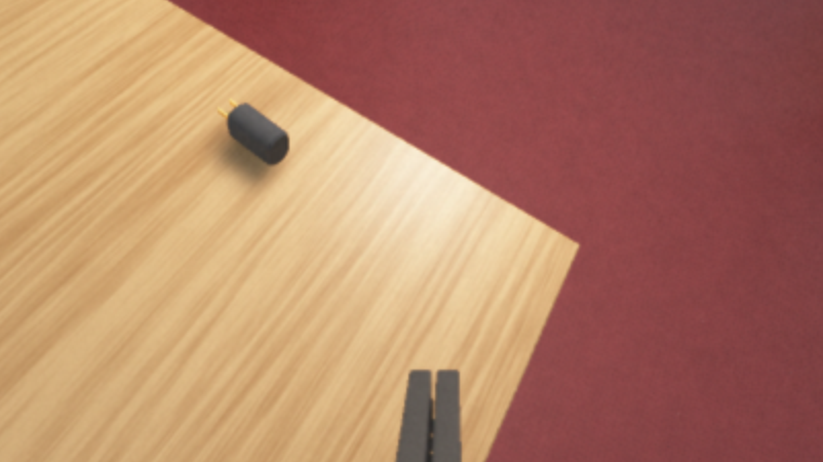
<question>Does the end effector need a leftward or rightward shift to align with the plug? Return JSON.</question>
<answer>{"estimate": "left"}</answer>
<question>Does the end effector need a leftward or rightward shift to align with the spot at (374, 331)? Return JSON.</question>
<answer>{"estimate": "left"}</answer>
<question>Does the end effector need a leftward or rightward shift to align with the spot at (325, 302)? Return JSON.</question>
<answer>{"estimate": "left"}</answer>
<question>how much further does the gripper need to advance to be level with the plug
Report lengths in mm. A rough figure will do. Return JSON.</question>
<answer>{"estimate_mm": 286}</answer>
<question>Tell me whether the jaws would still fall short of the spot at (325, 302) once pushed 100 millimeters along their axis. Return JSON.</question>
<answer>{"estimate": true}</answer>
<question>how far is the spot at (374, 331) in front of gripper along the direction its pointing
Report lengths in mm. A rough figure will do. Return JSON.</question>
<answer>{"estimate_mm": 241}</answer>
